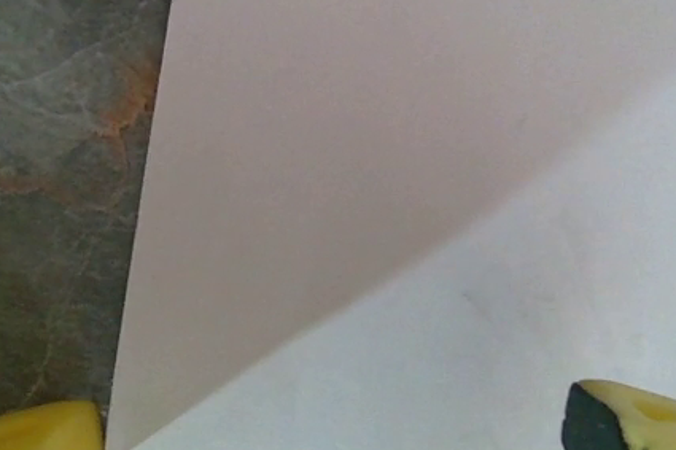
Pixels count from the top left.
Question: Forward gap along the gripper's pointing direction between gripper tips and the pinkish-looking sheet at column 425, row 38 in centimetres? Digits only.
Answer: 2

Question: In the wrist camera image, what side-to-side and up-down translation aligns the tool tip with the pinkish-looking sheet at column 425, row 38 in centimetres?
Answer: 1 right / 5 up

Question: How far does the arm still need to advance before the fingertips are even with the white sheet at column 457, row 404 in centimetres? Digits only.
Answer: 1

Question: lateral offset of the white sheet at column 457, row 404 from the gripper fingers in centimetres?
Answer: 2 right

